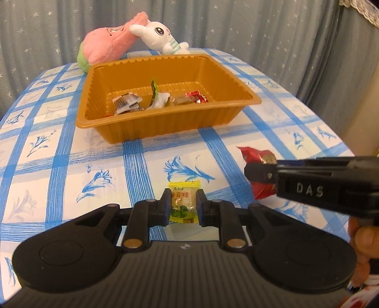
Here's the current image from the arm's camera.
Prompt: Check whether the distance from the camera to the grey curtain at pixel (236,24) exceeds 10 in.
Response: Yes

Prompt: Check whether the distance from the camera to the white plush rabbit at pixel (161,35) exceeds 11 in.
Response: Yes

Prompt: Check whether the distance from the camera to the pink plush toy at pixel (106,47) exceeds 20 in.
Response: No

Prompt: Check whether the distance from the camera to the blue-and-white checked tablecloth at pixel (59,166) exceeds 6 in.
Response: Yes

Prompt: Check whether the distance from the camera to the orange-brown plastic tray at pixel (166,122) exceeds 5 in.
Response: Yes

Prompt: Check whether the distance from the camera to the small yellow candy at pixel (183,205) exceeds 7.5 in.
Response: No

